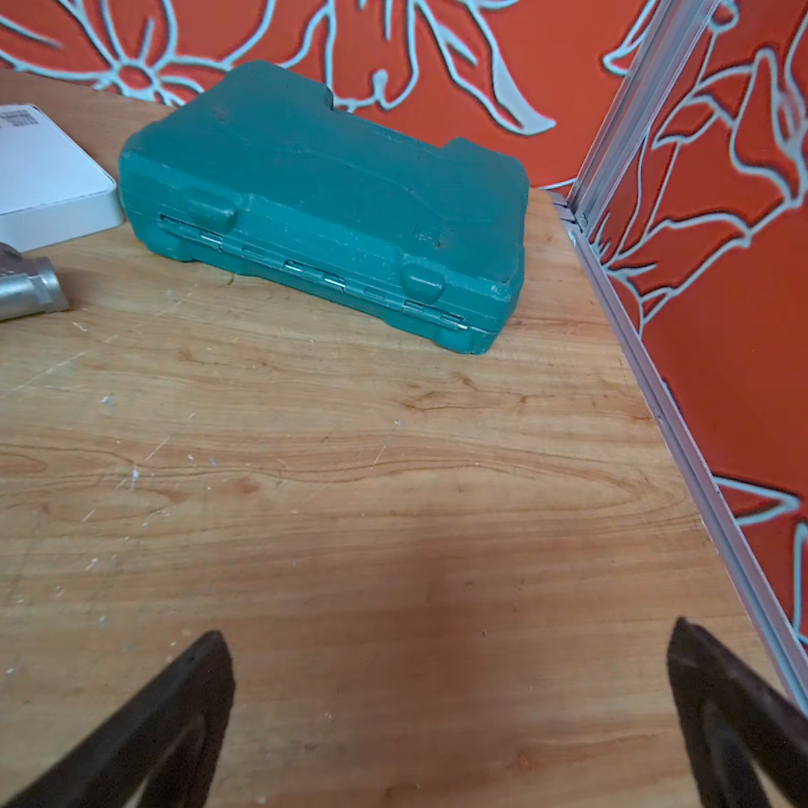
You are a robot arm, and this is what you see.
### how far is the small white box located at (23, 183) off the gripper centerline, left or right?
245mm to the left

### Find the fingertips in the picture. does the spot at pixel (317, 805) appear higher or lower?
lower

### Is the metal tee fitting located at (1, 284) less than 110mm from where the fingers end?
no

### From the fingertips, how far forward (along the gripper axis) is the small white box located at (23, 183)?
214mm

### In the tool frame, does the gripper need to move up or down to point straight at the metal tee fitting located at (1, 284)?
up

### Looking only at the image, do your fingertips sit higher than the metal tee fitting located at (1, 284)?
no

